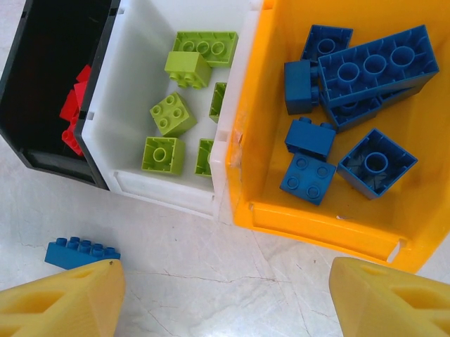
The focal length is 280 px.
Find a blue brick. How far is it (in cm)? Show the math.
Location: (306, 180)
Edge pixels: (288, 169), (328, 186)
Apparent size = sqrt((328 - 288)^2 + (186 - 169)^2) = 43 px
Physical size ≈ 3.1 cm
Distance from the camera = focal length * physical size / apparent size = 280 * 3.1 / 43 = 20.2 cm
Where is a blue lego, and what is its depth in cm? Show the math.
Location: (377, 161)
Edge pixels: (356, 145), (394, 183)
Apparent size = sqrt((394 - 356)^2 + (183 - 145)^2) = 54 px
Physical size ≈ 3.2 cm
Distance from the camera = focal length * physical size / apparent size = 280 * 3.2 / 54 = 16.6 cm
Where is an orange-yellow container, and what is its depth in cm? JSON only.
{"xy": [260, 137], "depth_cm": 19.5}
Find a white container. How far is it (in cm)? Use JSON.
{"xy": [133, 82], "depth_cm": 24.1}
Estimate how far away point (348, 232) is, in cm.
16.8
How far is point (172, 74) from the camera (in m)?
0.25
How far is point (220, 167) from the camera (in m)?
0.17
